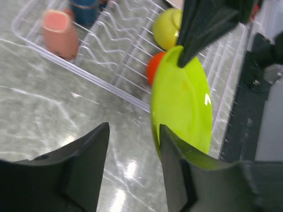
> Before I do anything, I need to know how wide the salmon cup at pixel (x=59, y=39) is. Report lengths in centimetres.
5.9 centimetres
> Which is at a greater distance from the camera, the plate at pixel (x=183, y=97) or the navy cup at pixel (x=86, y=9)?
The navy cup
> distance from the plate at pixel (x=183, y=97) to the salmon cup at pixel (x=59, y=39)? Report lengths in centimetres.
23.9 centimetres
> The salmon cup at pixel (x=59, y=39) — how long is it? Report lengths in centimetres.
8.8 centimetres
